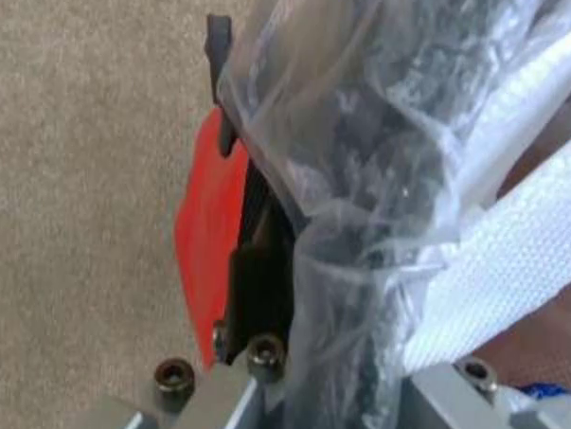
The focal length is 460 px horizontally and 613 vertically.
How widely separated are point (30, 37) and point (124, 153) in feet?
0.375

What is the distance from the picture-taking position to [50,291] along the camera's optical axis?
37.7cm

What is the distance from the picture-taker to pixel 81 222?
395 mm

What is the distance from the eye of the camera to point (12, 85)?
0.391m

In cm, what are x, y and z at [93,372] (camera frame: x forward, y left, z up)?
(38.0, 16.5, -10.2)

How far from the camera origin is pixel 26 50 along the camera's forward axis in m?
0.400

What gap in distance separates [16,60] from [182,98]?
5.88 inches

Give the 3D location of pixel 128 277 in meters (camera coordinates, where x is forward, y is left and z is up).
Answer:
(0.402, 0.141, -0.042)

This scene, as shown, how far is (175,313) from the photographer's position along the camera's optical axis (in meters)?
0.414

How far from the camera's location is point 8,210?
37.4cm

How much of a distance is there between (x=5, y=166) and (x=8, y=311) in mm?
94

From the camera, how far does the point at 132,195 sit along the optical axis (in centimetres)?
41.4

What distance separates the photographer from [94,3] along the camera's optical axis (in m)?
0.428

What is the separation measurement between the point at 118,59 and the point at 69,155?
0.277 ft

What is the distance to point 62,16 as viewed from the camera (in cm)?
41.6

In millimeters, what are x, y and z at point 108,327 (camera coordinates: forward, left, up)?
(390, 155, -74)
